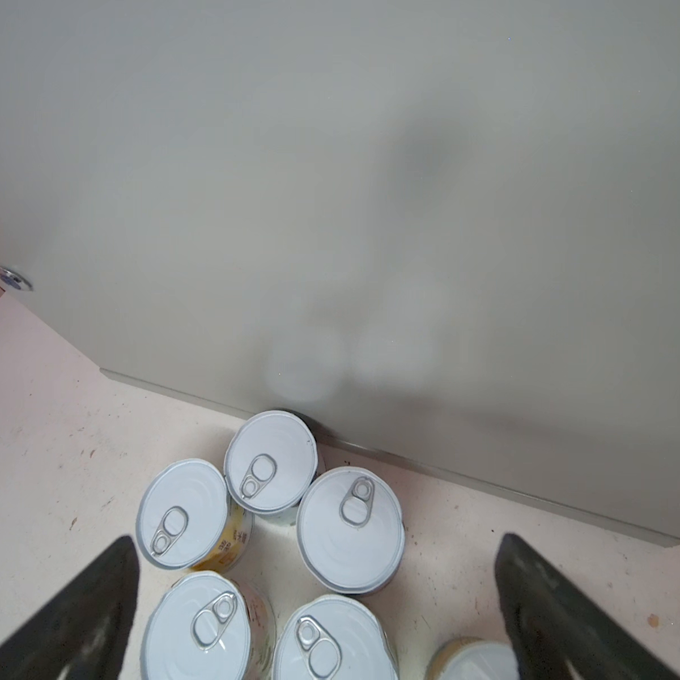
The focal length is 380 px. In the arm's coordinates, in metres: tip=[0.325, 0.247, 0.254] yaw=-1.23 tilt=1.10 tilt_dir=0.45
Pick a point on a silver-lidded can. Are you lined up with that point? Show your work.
Silver-lidded can: at (334, 643)
Spot straight below the gripper: (364, 602)
Error right in the image ≈ -0.020 m
Error up in the image ≈ -0.020 m
Image right, in the arm's axes = (cos(yaw), sin(yaw)) = (cos(-1.23), sin(-1.23)) = (0.334, -0.942)
Image up, in the arm's axes = (-sin(yaw), cos(yaw)) = (0.942, 0.334)
Move = error right * image right + error up * image up = -0.020 * (0.334, -0.942) + (-0.020) * (0.942, 0.334) = (-0.026, 0.012) m
Goal = tip + move = (0.325, 0.247) + (-0.026, 0.012) = (0.299, 0.259) m
Distance to move = sqrt((-0.026)^2 + 0.012^2) = 0.029 m
Lined up (within 0.02 m)? 0.029 >= 0.02, so no
